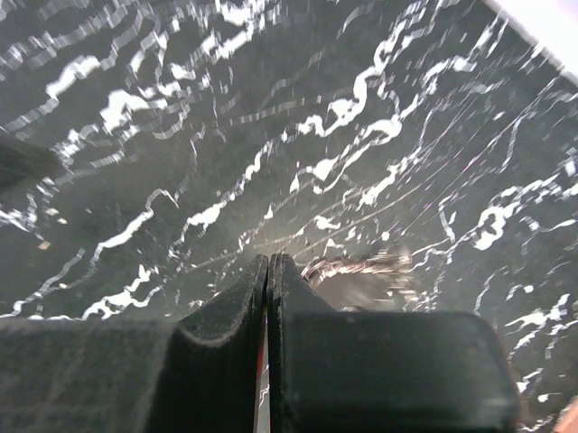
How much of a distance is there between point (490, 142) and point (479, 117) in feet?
0.088

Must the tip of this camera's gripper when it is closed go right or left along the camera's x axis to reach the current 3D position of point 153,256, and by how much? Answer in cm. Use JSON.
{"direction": "left", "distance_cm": 10.4}

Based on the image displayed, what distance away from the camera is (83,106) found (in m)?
0.310

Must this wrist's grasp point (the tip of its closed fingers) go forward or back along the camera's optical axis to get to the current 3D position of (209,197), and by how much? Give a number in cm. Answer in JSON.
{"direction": "forward", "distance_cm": 15.6}

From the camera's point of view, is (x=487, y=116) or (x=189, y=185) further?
(x=487, y=116)

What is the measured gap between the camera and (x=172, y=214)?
0.300 m

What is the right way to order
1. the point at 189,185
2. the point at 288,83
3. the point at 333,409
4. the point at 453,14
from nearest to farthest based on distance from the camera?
the point at 333,409 → the point at 189,185 → the point at 288,83 → the point at 453,14

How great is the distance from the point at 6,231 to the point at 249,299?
0.298 metres

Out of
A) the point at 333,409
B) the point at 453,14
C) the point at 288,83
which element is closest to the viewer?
the point at 333,409

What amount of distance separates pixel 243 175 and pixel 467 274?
0.215m

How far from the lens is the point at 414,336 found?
0.109ft

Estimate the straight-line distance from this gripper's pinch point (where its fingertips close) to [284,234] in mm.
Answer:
155

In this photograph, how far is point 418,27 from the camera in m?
0.347

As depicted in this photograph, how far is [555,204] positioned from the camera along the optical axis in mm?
327

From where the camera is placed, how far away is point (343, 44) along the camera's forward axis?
13.31 inches

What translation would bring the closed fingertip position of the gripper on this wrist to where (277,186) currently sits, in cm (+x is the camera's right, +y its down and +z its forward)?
(-0.2, -4.6, 16.1)

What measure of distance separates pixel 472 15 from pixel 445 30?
3.5 centimetres

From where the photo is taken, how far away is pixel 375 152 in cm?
32.2

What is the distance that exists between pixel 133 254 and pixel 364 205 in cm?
20.1

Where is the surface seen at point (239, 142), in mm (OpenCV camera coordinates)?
(-44, -69, 315)

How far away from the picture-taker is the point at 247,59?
32.8 cm

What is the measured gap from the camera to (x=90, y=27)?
32.3cm

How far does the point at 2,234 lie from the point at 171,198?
139 millimetres

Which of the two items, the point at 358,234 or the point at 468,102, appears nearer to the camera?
the point at 358,234

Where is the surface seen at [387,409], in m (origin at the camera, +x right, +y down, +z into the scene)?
(0.008, 0.016, 0.029)

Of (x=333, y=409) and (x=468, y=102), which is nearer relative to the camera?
(x=333, y=409)

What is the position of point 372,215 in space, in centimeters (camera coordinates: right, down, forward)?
(7.3, -0.4, 31.3)
